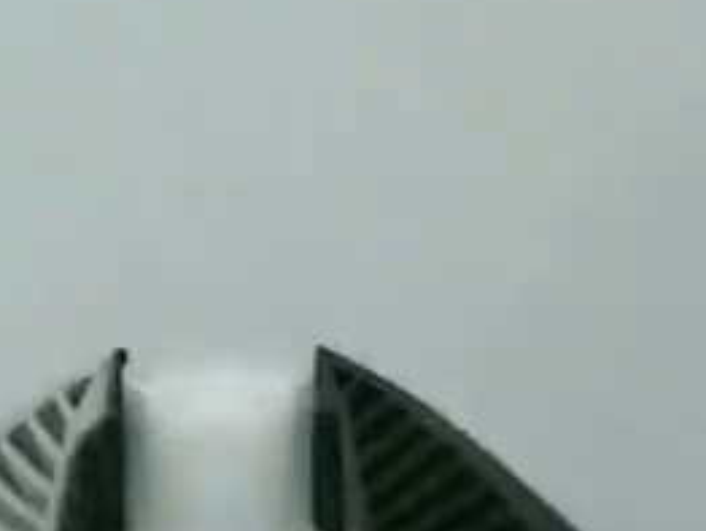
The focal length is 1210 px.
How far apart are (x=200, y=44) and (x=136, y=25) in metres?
0.025

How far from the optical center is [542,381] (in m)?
0.534

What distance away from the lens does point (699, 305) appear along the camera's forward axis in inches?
20.41

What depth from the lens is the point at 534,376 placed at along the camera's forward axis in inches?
20.95

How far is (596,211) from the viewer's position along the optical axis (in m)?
0.494

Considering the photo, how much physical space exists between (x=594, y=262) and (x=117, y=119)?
20.2cm

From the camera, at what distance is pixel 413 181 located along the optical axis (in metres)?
0.483

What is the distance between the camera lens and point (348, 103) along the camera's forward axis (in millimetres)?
466

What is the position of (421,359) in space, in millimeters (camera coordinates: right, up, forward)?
(29, -40, 527)

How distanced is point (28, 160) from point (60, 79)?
3.7 centimetres

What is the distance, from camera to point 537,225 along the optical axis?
1.626ft

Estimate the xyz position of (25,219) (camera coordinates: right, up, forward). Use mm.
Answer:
(-132, 18, 483)

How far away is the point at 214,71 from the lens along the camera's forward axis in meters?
0.456

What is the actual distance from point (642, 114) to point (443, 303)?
11.2cm

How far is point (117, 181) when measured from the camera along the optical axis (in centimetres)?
47.7

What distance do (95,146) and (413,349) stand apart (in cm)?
16.0

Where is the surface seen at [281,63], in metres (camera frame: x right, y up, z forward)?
(-0.027, 0.077, 0.456)
